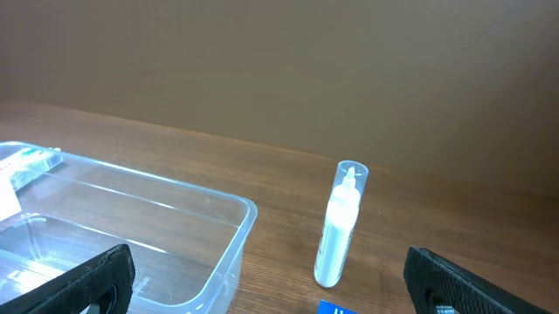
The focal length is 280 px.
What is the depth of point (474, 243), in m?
0.405
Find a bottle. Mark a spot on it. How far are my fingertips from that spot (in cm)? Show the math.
Where the fingertips would meet: pixel (276, 260), depth ≈ 9.5 cm
Bottle: pixel (342, 209), depth ≈ 27.1 cm
Forward = object depth − fingertip depth = 27.1 − 9.5 = 17.6 cm
Right of the fingertips ≈ 6.3 cm
Down from the fingertips ≈ 1.7 cm
Straight-line distance = √(forward² + right² + down²) = √(17.6² + 6.3² + 1.7²) = 18.8 cm
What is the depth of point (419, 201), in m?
0.491
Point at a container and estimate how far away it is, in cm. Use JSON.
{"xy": [96, 205], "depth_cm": 38.8}
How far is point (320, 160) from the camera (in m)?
0.600
